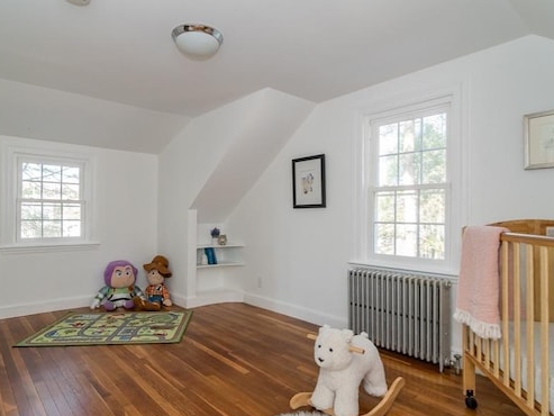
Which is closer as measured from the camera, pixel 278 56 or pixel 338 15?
pixel 338 15

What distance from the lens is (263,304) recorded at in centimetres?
402

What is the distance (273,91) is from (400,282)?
6.43 feet

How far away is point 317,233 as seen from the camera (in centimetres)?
346

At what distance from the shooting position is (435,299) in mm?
2490

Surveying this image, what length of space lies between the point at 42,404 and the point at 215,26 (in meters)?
2.41

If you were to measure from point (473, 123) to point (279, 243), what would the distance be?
7.10ft

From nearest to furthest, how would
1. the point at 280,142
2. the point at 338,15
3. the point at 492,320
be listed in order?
the point at 492,320 → the point at 338,15 → the point at 280,142

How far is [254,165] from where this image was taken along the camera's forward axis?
3908mm

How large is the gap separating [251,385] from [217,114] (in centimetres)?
267

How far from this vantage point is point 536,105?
2217mm

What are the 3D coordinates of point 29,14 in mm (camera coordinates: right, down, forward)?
(-1394, -1091, 1888)

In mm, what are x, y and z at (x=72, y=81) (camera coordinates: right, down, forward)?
(-1743, -1075, 2863)

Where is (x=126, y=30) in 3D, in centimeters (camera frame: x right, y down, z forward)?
(-92, -108, 208)

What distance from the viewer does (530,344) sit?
138 cm

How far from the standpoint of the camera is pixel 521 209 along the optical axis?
226cm

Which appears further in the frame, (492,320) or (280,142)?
(280,142)

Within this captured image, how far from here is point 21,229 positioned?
12.0 feet

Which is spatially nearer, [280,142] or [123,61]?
[123,61]

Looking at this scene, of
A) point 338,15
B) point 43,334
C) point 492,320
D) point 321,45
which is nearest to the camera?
point 492,320

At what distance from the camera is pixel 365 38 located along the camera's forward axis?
2260 millimetres

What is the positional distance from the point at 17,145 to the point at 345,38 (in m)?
3.51

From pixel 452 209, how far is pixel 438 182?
241 mm
